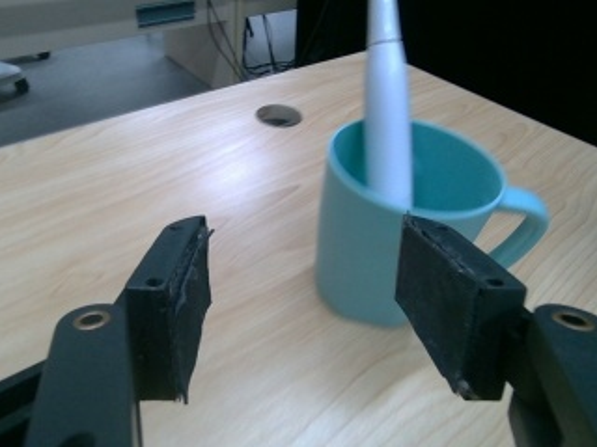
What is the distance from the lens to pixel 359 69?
21.35 inches

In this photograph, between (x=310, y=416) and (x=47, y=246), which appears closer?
(x=310, y=416)

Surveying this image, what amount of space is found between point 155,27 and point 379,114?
4.405 ft

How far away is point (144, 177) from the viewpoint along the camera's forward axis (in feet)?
1.076

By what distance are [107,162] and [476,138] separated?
36.7 cm

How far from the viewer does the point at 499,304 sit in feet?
0.240

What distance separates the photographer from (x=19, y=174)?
31.2cm

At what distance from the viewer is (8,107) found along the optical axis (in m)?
1.466

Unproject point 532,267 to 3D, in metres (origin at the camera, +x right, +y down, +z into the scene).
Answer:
(0.169, 0.032, 0.309)

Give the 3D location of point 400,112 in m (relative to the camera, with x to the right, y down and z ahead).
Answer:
(0.053, -0.059, 0.220)

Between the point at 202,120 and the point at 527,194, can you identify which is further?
the point at 202,120

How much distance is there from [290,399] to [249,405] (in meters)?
0.022

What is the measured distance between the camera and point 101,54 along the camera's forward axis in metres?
1.885

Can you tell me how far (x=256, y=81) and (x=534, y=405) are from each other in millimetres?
470

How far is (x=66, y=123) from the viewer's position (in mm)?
1426

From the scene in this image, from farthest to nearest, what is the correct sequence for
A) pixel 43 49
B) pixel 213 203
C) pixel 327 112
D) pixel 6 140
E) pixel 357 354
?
pixel 6 140, pixel 43 49, pixel 327 112, pixel 213 203, pixel 357 354

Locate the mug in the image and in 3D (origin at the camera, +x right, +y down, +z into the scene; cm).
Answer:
[388, 239], at (4.4, 0.8, 20.7)

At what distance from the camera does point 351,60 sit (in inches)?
22.12

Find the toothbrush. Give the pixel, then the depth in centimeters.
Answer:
(387, 103), 22.0 centimeters
